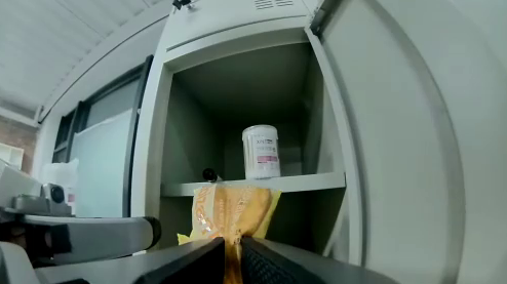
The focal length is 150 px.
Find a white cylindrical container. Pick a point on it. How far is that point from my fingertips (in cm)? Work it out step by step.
Where the fingertips would meet: at (225, 230), depth: about 10.7 cm
White cylindrical container: at (259, 138), depth: about 21.6 cm
Ahead = object depth - fingertip depth = 21.6 - 10.7 = 10.9 cm
Right of the fingertips: about 4.1 cm
Down from the fingertips: about -8.0 cm
Straight-line distance = sqrt(ahead^2 + right^2 + down^2) = sqrt(10.9^2 + 4.1^2 + (-8.0)^2) = 14.1 cm
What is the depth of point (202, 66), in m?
0.28
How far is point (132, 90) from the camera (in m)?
1.47
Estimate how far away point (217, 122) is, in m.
0.55
